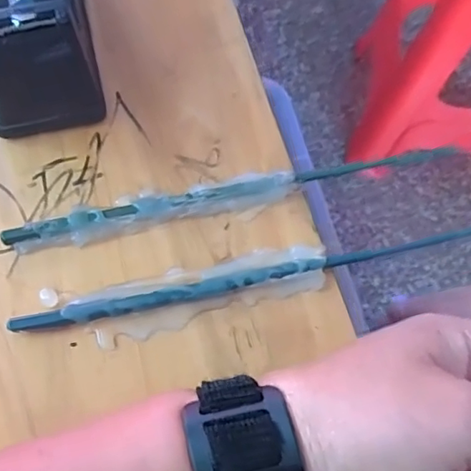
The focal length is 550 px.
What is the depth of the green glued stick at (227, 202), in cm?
28.0
